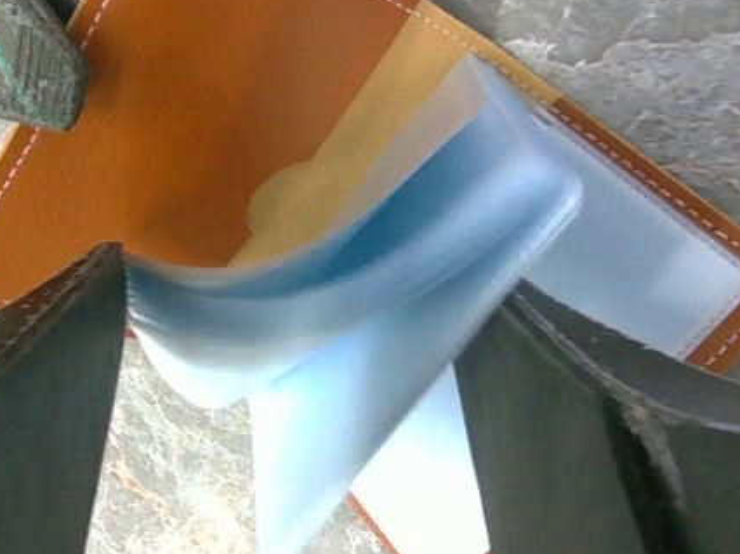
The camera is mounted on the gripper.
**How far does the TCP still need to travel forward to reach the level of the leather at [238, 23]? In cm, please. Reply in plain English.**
The along-axis distance from the fingertips to the leather at [238, 23] works out to 2.7 cm.

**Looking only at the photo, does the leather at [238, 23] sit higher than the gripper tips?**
Yes.

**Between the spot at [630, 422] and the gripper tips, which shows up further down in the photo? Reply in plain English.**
The spot at [630, 422] is further down in the photo.

